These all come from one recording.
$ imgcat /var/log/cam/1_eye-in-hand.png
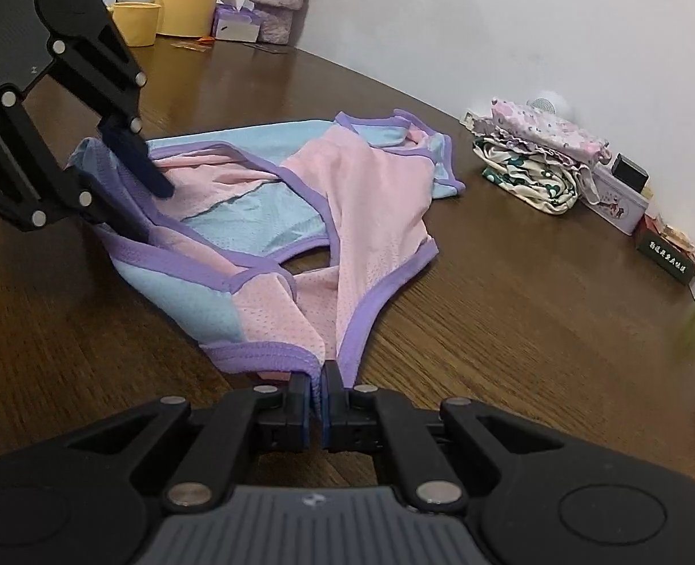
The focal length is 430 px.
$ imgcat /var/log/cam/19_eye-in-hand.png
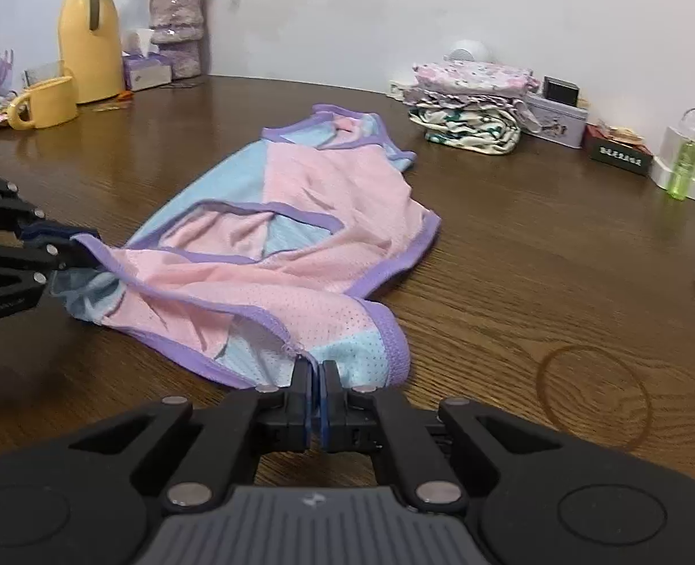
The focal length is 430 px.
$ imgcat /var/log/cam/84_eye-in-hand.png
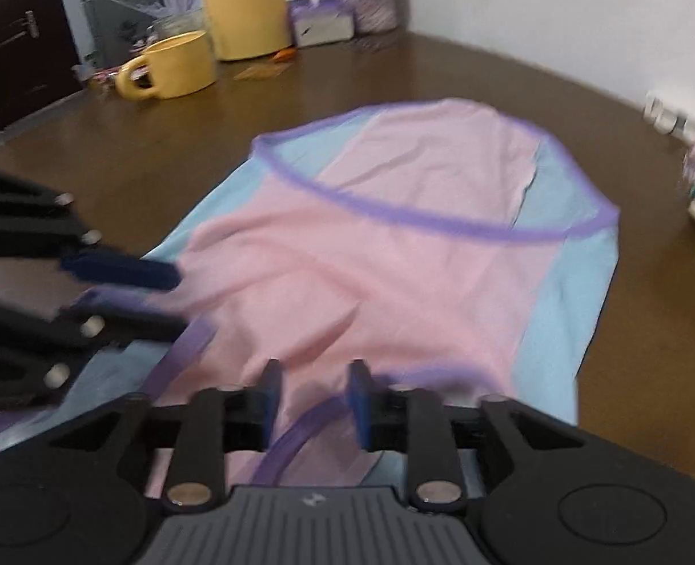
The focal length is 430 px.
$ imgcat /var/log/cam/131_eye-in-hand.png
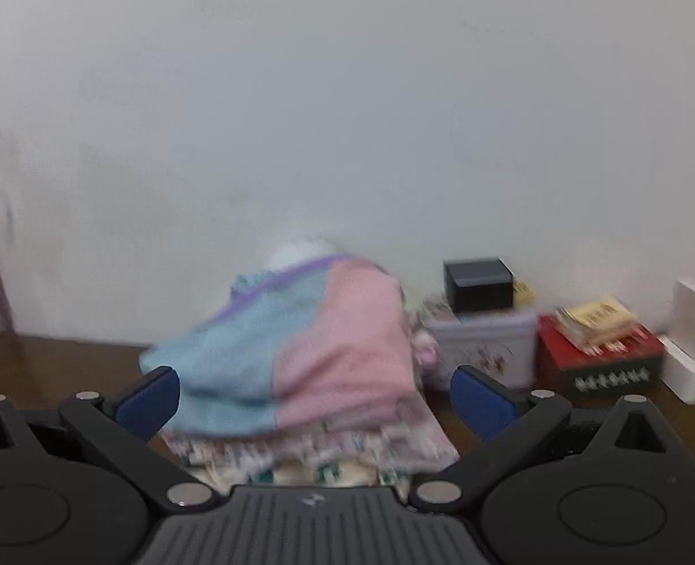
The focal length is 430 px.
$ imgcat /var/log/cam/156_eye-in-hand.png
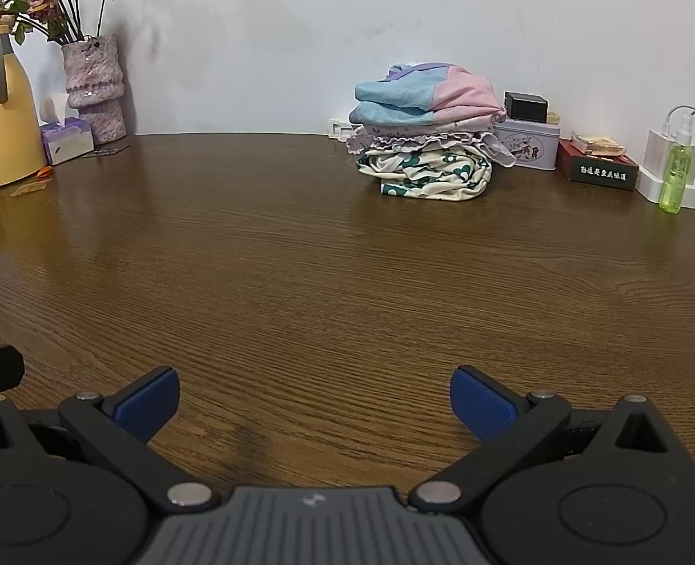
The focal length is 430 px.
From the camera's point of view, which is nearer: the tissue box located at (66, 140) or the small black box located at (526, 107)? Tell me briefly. The small black box sits closer.
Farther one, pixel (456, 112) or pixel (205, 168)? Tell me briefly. Pixel (205, 168) is further.
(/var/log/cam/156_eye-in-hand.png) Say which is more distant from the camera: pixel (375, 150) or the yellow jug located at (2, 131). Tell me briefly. Looks like the yellow jug located at (2, 131).
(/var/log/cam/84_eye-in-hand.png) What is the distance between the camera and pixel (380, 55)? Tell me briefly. It's 56.2 cm away.
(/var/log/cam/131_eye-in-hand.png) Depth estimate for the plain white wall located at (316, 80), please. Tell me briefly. 37.0 cm or so.
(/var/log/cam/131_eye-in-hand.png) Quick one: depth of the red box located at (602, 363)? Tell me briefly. It's roughly 28.7 cm from the lens.
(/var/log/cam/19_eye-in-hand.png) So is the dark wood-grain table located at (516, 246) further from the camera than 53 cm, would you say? No
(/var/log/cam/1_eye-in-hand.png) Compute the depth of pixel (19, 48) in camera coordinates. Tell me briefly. That's 12.3 cm.
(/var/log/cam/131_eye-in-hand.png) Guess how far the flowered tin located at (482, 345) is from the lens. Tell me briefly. Roughly 33.4 cm from the viewpoint.
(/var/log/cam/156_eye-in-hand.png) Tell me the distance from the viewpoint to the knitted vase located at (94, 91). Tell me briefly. It's roughly 68.8 cm from the lens.
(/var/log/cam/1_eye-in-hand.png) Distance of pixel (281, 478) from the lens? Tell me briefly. Pixel (281, 478) sits about 14.8 cm away.
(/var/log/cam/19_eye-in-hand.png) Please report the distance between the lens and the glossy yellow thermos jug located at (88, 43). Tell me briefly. About 62.3 cm from the camera.
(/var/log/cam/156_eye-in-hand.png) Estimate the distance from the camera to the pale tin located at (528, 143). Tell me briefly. I'd estimate 51.9 cm.
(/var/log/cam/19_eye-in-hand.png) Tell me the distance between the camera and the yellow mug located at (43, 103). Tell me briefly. Approximately 54.5 cm.
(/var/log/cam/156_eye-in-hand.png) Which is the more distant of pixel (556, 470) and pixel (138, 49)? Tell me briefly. Pixel (138, 49) sits farther back.
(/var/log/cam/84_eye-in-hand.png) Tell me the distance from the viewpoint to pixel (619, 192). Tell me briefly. Looks like 28.2 cm.
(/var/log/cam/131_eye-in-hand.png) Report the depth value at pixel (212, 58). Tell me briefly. Looks like 38.4 cm.
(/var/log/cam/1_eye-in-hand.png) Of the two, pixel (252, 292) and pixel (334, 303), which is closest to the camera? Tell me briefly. Closer: pixel (252, 292)
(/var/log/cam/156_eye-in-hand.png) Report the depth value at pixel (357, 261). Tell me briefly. Close to 33.3 cm.
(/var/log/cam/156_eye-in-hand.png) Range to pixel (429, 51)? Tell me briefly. Somewhere near 56.7 cm.
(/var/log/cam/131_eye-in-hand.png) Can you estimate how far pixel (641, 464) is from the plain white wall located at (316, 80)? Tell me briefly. My estimate is 39.3 cm.
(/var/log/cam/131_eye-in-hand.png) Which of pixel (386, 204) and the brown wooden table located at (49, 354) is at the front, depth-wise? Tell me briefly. Going with pixel (386, 204).
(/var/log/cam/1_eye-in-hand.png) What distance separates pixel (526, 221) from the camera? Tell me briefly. Pixel (526, 221) sits about 42.9 cm away.
